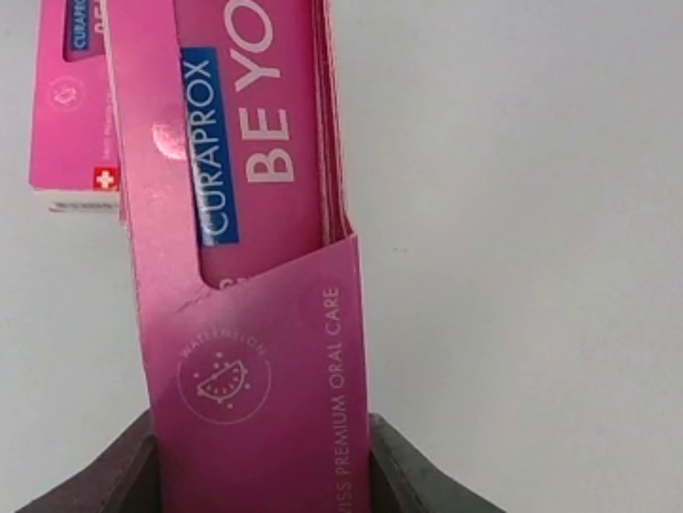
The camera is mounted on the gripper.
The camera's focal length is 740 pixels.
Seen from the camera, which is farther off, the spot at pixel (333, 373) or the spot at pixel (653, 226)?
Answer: That would be the spot at pixel (653, 226).
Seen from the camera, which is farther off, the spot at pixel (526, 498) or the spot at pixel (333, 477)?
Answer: That would be the spot at pixel (526, 498).
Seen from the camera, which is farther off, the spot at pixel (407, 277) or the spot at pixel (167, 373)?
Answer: That would be the spot at pixel (407, 277).
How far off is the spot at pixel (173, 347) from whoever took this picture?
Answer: Its depth is about 11.3 centimetres.
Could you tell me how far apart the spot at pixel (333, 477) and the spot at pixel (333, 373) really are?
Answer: About 1.6 centimetres apart.
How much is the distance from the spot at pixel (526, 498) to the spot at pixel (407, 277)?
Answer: Roughly 11.1 centimetres in a straight line.
